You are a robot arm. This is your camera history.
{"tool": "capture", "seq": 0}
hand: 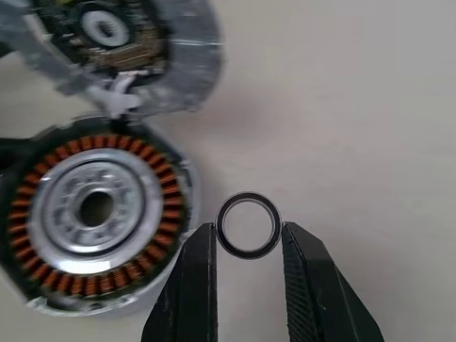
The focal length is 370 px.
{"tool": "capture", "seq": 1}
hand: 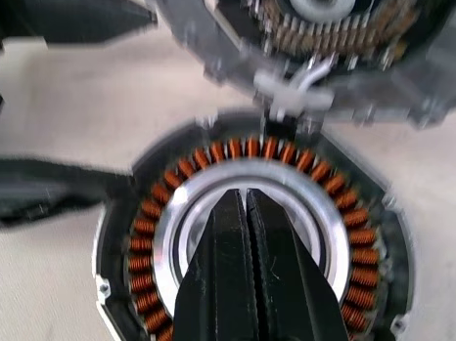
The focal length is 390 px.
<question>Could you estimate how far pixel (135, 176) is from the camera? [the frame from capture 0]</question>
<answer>approximately 166 mm</answer>
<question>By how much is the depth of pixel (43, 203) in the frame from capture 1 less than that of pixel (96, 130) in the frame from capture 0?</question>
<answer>72 mm</answer>
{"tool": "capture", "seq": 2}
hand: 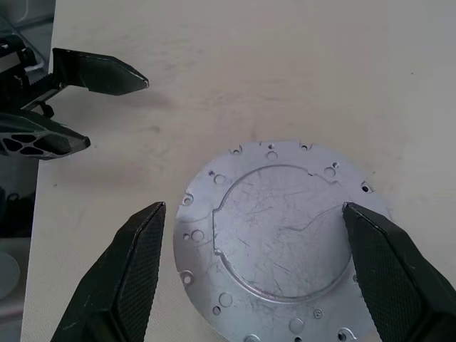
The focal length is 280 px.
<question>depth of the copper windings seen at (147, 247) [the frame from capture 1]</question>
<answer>approximately 120 mm</answer>
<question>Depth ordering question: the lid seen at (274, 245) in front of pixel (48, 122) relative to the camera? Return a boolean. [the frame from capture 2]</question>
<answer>true</answer>
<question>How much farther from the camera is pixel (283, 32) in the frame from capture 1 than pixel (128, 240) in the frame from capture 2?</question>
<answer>26 mm</answer>
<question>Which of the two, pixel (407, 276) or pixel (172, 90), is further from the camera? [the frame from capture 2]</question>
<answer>pixel (172, 90)</answer>
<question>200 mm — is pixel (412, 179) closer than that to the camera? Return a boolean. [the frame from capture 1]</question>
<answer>true</answer>
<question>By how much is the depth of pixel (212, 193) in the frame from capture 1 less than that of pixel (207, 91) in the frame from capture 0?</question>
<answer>27 mm</answer>
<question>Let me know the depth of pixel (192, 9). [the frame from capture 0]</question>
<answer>approximately 122 mm</answer>
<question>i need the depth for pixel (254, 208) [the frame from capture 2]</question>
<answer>approximately 103 mm</answer>
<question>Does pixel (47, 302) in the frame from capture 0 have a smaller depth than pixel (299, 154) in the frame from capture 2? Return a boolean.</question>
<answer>false</answer>
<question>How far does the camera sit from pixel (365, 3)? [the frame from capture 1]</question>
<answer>approximately 87 mm</answer>
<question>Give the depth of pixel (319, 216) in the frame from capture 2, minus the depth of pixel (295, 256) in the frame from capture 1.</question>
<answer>30 mm</answer>
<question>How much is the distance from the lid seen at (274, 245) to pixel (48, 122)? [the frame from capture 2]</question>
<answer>approximately 131 mm</answer>
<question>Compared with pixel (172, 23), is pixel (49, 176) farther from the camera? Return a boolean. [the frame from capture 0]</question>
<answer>true</answer>
